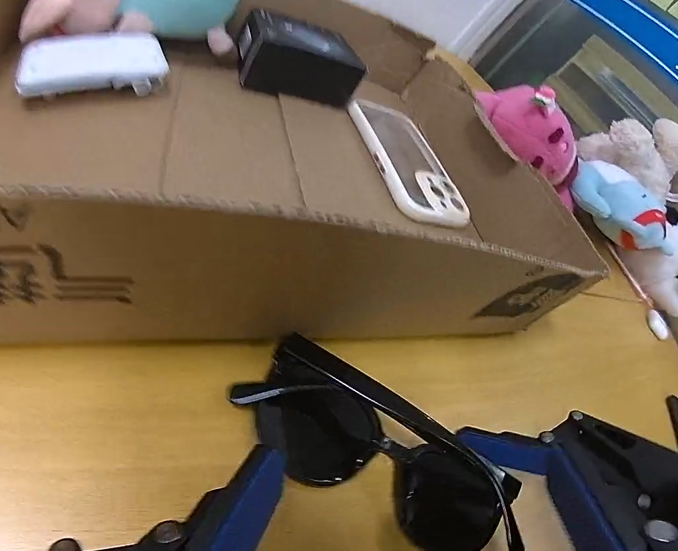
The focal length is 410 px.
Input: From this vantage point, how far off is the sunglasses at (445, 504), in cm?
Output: Its depth is about 15.1 centimeters.
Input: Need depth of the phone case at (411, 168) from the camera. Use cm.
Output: It's 32.4 centimeters away.
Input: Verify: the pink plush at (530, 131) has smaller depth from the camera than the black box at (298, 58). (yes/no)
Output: no
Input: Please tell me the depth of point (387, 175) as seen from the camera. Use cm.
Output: Maybe 30.3 centimeters.
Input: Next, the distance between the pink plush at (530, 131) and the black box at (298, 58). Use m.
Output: approx 0.318 meters
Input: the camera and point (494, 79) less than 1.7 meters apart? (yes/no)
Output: yes
